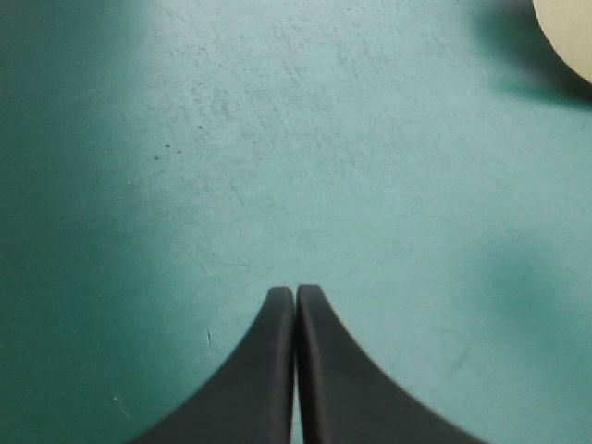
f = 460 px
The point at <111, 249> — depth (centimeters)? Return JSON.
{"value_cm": 29.5}

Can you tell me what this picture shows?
A dark two-fingered gripper points over a worn, scuffed green surface, with part of a pale, rounded object at the top right corner.

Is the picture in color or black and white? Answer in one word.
Color

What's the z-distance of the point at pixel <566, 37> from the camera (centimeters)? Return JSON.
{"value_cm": 37.4}

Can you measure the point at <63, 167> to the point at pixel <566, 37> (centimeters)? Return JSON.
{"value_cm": 40.3}

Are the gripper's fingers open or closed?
Closed, or nearly so

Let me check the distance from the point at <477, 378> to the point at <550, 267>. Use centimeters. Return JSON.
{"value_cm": 9.5}

